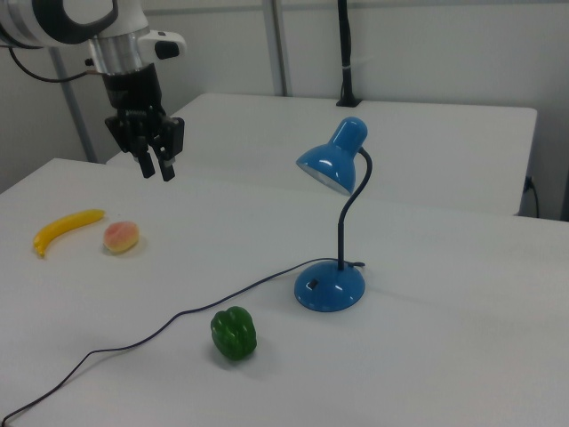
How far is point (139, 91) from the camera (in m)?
0.76
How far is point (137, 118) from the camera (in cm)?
80.2
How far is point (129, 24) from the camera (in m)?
0.71
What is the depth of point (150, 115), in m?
0.79
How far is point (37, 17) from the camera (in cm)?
61.3
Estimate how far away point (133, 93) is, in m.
0.76
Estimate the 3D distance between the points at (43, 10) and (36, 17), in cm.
1.1
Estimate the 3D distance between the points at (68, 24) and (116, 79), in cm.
12.9
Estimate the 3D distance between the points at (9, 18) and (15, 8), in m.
0.02
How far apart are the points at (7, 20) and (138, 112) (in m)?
0.21
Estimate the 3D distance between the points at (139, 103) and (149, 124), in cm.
3.9
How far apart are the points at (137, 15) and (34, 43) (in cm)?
13.8
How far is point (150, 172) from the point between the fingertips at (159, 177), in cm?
2.0
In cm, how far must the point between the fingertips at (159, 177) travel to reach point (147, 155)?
4.0
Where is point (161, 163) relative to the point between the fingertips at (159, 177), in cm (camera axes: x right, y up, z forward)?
1.1, 1.9, -3.5
